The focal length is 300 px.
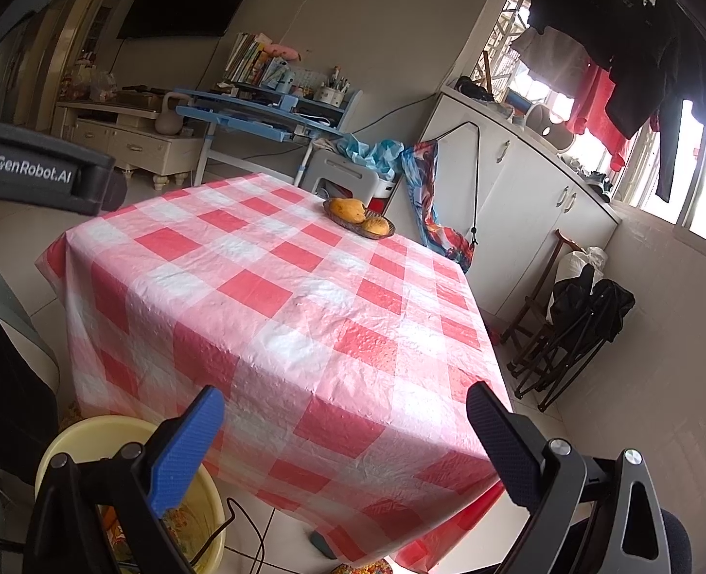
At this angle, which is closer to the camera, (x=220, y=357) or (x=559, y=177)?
(x=220, y=357)

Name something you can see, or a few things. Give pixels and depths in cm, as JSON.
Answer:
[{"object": "dark folding chair", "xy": [584, 318], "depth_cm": 90.1}]

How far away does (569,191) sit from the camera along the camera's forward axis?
1.156 m

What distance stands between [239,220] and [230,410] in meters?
0.252

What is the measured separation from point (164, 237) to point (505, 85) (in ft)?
6.478

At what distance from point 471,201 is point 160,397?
4.511 feet

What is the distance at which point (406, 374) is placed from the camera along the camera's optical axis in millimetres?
240

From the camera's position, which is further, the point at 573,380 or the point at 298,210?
the point at 573,380

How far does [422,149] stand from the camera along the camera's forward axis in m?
1.194

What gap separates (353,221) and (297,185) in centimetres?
96.3

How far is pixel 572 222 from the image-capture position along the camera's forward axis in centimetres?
121.5

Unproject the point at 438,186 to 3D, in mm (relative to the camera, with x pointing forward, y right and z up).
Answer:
(1269, 389, 464)

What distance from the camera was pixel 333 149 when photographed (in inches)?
50.26

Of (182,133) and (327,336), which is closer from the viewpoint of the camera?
(327,336)

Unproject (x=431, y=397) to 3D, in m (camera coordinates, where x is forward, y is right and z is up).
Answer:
(0.225, 0.064, -0.089)

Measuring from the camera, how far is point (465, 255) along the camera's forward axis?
52.39 inches

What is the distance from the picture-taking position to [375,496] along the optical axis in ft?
0.749

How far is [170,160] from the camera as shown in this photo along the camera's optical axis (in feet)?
4.120
